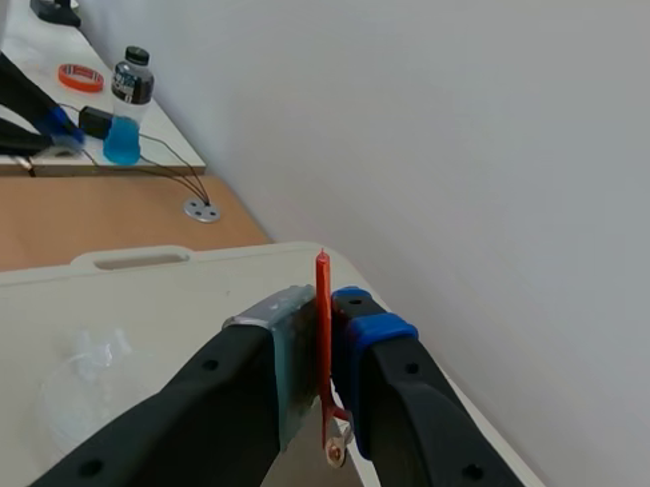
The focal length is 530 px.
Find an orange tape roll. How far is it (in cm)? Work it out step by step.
Pixel: (79, 78)
Opposite edges: (58, 78), (103, 78)
Span in the image = 103 - 58 = 45 px
Physical span ≈ 9.6 cm
Distance from the camera = focal length × physical span / span in the image = 530 × 9.6 / 45 = 113.1 cm
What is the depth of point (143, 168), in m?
1.060
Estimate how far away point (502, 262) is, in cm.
72.1
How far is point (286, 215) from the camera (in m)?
1.030
